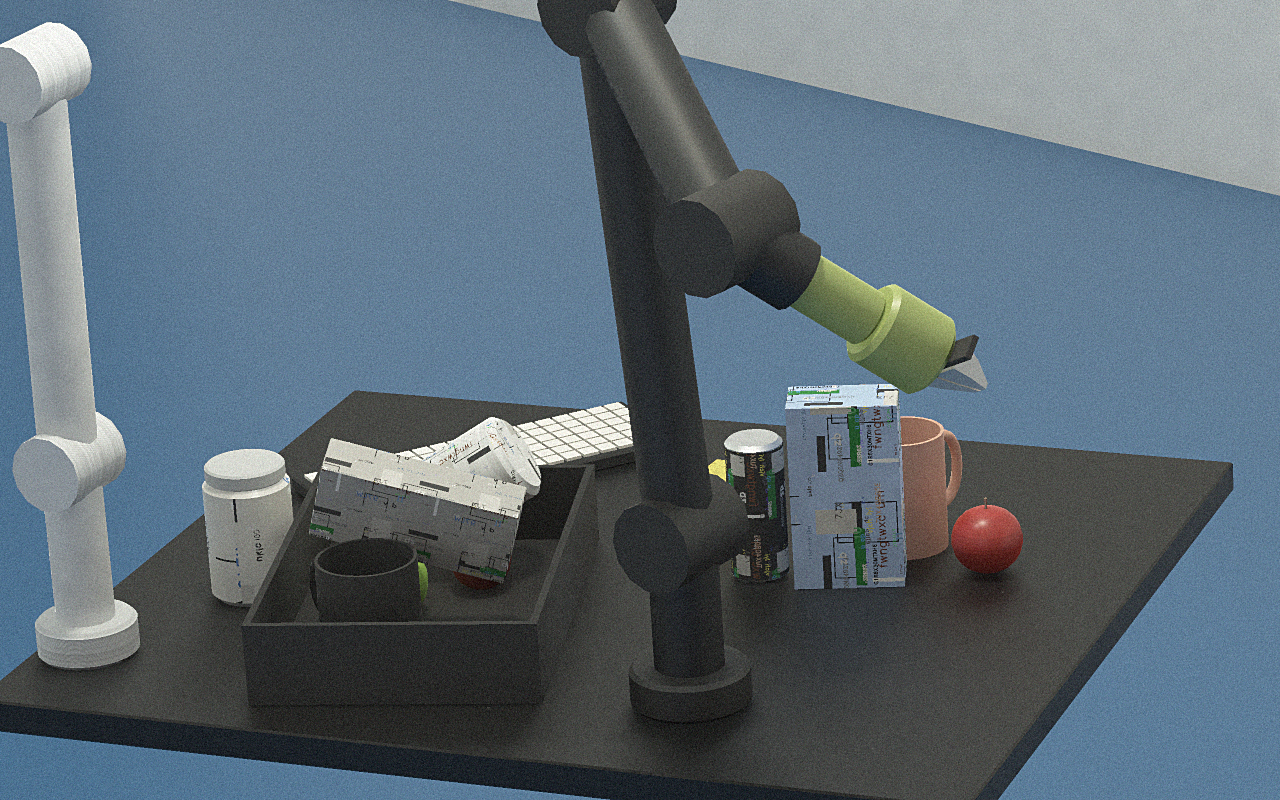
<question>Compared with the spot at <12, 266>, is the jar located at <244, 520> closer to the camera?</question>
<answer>yes</answer>
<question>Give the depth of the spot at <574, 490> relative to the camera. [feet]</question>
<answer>approx. 16.0 ft</answer>
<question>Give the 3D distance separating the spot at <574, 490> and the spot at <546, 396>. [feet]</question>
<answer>approx. 7.8 ft</answer>
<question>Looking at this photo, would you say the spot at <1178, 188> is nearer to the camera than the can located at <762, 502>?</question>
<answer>no</answer>
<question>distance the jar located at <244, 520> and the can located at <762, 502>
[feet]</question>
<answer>approx. 1.5 ft</answer>
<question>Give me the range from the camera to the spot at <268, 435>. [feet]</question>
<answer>approx. 23.5 ft</answer>
